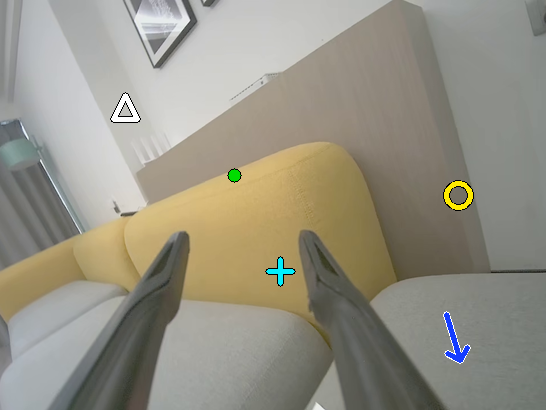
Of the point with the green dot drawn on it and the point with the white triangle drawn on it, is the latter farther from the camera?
Yes.

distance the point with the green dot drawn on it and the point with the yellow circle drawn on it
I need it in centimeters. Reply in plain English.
It's about 56.3 cm.

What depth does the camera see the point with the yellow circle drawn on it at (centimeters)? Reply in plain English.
Somewhere near 72.0 cm.

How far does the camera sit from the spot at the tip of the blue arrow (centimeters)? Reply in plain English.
It's roughly 34.5 cm from the lens.

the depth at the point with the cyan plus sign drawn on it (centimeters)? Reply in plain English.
The depth is 67.4 cm.

